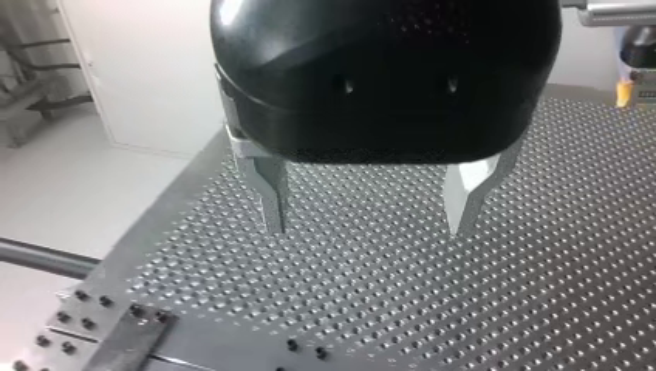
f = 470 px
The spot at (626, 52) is 211 mm above the tabletop.
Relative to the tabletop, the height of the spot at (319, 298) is 0 mm.
